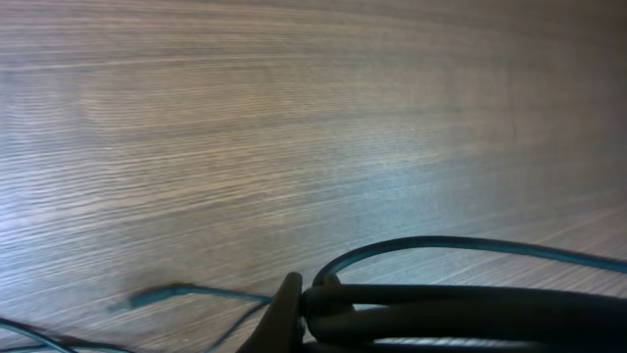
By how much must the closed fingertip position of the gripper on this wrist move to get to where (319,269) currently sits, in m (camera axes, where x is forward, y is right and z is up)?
(0.171, 0.005, -0.043)

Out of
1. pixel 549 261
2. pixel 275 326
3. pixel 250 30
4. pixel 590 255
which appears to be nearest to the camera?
pixel 275 326

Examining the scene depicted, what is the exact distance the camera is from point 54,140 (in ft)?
0.65

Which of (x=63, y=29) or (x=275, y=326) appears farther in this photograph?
(x=63, y=29)

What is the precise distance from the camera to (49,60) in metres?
0.20

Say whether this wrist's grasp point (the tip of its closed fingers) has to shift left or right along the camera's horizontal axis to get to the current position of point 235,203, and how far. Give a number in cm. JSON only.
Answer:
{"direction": "left", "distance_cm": 5.9}

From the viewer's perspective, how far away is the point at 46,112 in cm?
19.8

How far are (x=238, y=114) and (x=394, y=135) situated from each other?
15.1 centimetres

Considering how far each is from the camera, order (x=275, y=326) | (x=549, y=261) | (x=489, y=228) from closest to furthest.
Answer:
(x=275, y=326), (x=489, y=228), (x=549, y=261)

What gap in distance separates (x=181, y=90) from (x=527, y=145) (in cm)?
40.3

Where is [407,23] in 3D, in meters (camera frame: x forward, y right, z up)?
(0.328, 0.096, 0.160)

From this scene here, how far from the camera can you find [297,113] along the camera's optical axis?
0.27 meters

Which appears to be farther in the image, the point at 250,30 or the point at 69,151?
the point at 250,30

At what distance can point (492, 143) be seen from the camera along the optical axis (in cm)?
36.9

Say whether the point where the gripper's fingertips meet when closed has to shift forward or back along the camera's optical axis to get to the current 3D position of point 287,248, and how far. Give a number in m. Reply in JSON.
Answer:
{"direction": "forward", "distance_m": 0.161}

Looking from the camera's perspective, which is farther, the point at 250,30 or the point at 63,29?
the point at 250,30

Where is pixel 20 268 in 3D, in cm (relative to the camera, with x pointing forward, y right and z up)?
(18.7, -17.5, -5.4)

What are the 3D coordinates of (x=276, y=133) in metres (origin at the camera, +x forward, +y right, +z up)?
(0.260, -0.031, 0.035)

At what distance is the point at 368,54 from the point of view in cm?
30.5

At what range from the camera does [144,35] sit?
0.22m

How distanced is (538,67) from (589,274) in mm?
292

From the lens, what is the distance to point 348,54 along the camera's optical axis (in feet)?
0.97

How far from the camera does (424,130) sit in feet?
1.07

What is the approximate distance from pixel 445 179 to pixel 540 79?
22.8 centimetres

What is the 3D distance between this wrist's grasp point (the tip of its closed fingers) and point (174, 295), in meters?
0.17

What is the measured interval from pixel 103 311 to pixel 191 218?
0.257 ft

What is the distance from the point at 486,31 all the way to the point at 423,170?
0.20m
